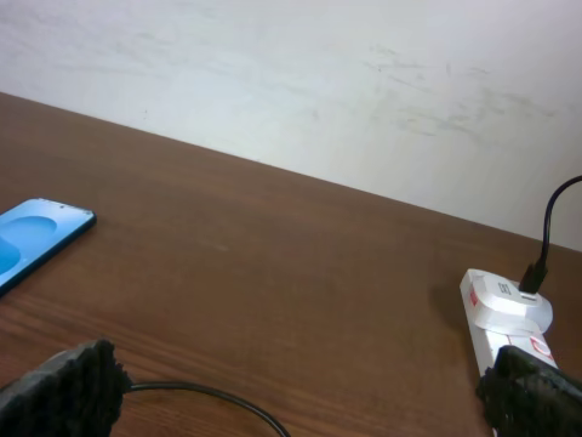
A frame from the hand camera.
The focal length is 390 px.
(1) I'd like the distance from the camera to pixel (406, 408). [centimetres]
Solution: Maybe 29.1 centimetres.
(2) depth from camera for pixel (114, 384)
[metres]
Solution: I'd estimate 0.095 metres.
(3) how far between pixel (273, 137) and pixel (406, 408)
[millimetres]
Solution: Looks like 435 millimetres.
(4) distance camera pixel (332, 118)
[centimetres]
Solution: The camera is 58.1 centimetres from pixel (332, 118).
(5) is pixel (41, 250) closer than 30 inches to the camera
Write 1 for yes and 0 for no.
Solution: 1
